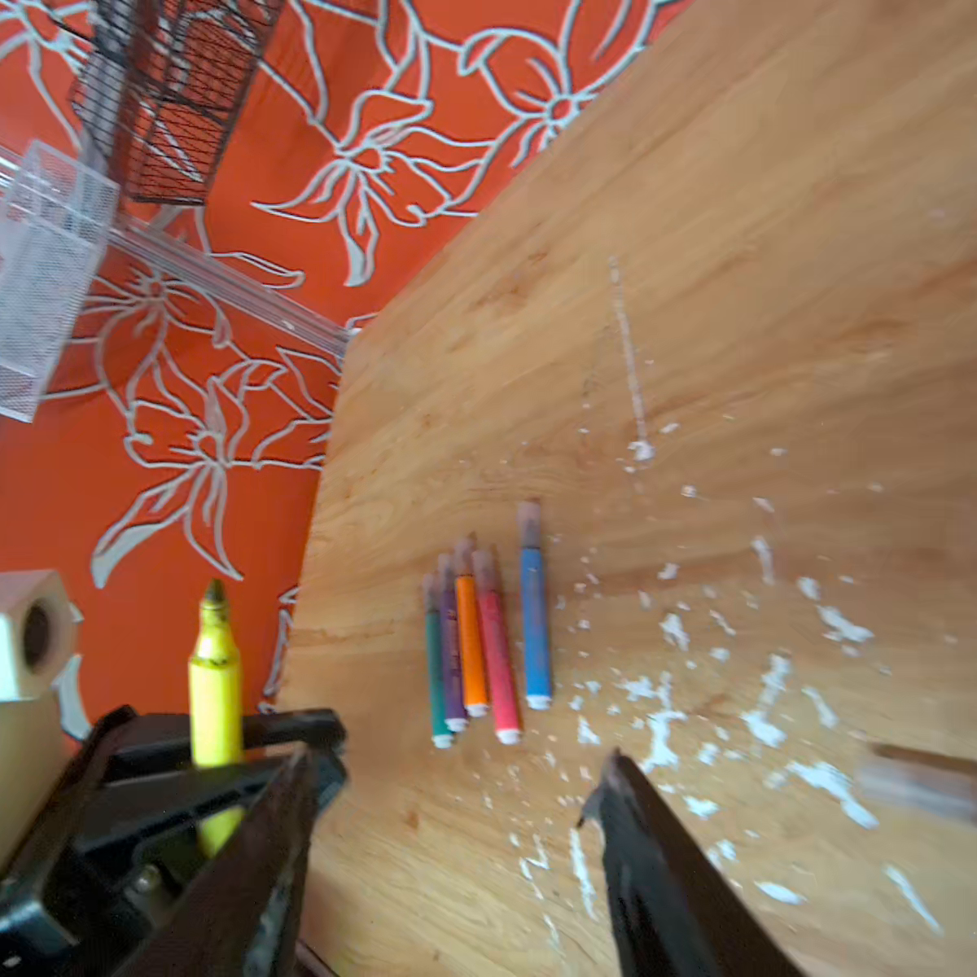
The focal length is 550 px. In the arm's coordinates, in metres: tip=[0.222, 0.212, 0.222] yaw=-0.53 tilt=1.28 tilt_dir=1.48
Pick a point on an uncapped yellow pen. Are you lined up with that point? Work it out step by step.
Uncapped yellow pen: pixel (212, 694)
Where the gripper would land if lowered straight down: (923, 817)
Error right in the image ≈ -0.111 m
Error up in the image ≈ 0.033 m
Image right, in the arm's axes = (cos(yaw), sin(yaw)) = (cos(-0.53), sin(-0.53)) = (0.863, -0.506)
Image up, in the arm's axes = (-sin(yaw), cos(yaw)) = (0.506, 0.863)
Move = error right × image right + error up × image up = -0.111 × (0.863, -0.506) + 0.033 × (0.506, 0.863) = (-0.079, 0.085) m
Goal = tip + move = (0.222, 0.212) + (-0.079, 0.085) = (0.143, 0.297) m
Distance to move = √((-0.079)² + 0.085²) = 0.116 m
Lined up (within 0.02 m)? 0.116 ≥ 0.02, so no
